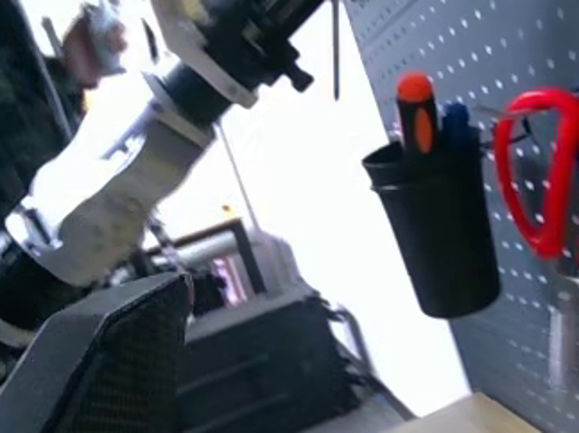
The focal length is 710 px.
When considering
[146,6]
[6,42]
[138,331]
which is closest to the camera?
[138,331]

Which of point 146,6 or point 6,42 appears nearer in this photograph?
point 146,6

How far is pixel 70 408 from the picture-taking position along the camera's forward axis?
67 millimetres

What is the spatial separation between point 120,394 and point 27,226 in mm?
341

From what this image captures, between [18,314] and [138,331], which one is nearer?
[138,331]

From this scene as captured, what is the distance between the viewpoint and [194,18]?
0.364m

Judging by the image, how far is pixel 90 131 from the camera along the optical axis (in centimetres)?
39.9

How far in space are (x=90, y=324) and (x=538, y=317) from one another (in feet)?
1.661

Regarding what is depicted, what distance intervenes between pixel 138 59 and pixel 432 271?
0.729ft

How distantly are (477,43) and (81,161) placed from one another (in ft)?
0.928

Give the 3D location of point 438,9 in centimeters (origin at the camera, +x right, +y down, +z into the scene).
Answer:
(11.5, -15.9, 54.1)

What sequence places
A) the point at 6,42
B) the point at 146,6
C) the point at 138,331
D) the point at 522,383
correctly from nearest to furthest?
the point at 138,331
the point at 146,6
the point at 522,383
the point at 6,42

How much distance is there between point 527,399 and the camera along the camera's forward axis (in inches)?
24.35

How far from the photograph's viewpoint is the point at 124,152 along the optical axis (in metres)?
0.386

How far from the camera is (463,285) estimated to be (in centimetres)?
45.7

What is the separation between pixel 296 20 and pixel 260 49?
2.5 cm

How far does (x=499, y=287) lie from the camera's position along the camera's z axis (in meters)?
0.469

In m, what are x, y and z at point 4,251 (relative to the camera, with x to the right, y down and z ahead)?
(-0.153, 0.019, 0.400)

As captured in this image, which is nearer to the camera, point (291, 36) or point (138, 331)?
point (138, 331)

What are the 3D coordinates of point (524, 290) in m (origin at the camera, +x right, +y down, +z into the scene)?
(0.185, 0.058, 0.540)

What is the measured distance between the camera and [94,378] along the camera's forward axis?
7.1cm

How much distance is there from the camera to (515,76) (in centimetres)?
46.4
